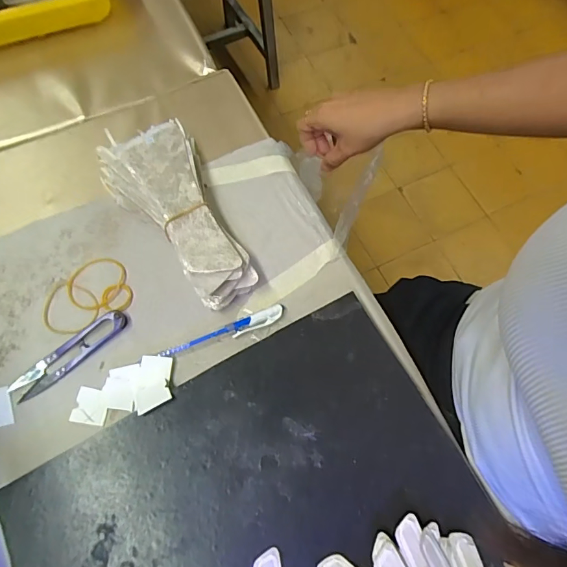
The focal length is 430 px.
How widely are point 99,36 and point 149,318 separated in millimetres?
348

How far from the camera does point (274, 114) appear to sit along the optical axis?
1.415m

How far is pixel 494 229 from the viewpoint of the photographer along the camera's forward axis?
128.3 cm

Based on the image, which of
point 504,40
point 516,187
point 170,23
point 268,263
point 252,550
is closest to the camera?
point 252,550

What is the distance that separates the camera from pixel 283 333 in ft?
1.145

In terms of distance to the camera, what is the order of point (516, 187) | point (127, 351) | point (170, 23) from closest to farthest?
point (127, 351)
point (170, 23)
point (516, 187)

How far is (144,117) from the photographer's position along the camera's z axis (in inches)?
17.74

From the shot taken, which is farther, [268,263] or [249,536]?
[268,263]

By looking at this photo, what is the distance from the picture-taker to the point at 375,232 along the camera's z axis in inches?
50.64

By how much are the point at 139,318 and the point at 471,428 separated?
0.941ft

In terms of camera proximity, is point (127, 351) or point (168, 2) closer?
point (127, 351)

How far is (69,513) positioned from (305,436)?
0.565 feet

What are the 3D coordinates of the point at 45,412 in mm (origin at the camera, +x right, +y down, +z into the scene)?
(-187, 101, 336)

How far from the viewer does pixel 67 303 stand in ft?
1.210

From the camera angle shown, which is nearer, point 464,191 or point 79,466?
point 79,466

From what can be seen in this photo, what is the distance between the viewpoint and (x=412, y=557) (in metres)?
0.282

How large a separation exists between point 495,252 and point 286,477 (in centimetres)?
113.7

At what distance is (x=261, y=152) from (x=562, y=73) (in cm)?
26.4

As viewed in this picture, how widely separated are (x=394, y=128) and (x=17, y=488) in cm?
43.6

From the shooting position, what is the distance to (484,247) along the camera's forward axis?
124.6 cm

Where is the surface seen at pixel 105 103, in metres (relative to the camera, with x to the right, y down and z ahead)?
(-0.191, -0.193, 0.459)

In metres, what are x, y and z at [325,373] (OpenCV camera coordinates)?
(0.033, 0.071, 0.340)

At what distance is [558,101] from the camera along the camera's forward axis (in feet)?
1.176
